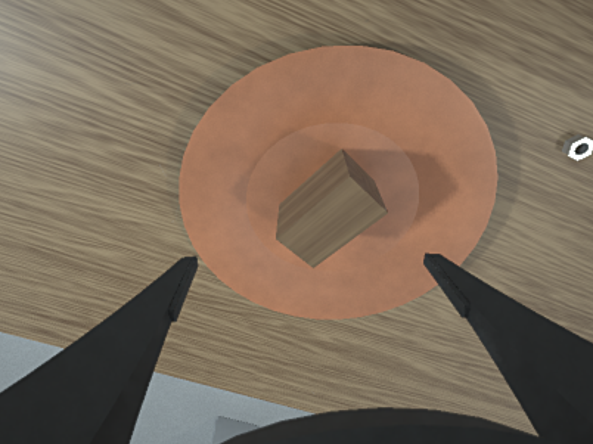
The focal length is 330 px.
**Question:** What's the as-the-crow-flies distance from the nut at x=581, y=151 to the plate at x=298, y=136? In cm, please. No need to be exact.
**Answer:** ~22 cm

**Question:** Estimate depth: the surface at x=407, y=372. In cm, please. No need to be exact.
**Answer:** ~44 cm

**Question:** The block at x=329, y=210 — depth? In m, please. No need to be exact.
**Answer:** ~0.24 m

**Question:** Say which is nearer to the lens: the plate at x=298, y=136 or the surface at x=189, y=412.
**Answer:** the plate at x=298, y=136

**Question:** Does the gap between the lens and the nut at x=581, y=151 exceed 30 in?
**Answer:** no

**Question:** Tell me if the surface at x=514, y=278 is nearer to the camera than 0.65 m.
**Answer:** yes

